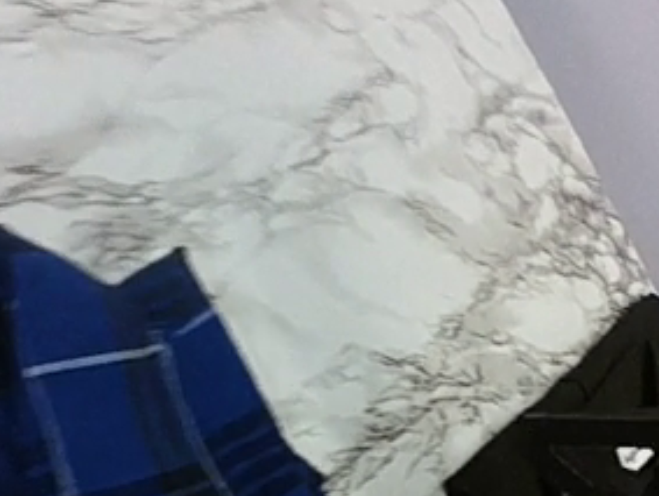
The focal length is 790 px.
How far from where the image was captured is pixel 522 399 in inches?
17.80

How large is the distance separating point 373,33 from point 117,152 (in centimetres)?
21.5

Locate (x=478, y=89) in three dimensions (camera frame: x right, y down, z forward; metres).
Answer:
(0.105, -0.115, 0.552)

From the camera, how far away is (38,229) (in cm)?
32.6

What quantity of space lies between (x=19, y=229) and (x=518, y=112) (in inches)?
14.91

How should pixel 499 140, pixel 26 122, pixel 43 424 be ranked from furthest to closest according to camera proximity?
1. pixel 499 140
2. pixel 26 122
3. pixel 43 424

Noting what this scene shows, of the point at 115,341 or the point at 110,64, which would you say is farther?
the point at 110,64

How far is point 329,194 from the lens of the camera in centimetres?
42.8

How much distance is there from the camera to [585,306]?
0.525 meters

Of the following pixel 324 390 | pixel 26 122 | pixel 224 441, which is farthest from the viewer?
pixel 324 390

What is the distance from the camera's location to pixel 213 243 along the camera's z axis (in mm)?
374

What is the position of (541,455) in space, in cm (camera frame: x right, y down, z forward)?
(11.7, 11.3, 41.2)

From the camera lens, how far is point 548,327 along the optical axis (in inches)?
19.37

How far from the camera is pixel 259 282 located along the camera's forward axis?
37.9 cm

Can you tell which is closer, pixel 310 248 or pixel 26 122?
pixel 26 122

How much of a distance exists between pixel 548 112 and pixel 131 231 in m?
0.370

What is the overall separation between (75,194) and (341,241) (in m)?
0.144

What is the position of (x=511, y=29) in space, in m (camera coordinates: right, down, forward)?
(0.144, -0.181, 0.615)

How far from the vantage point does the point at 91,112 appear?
36.5 cm

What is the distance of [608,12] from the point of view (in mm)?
624

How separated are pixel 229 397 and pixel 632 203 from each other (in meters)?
0.463

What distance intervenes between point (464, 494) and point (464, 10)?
372 millimetres

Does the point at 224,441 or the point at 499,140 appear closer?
the point at 224,441
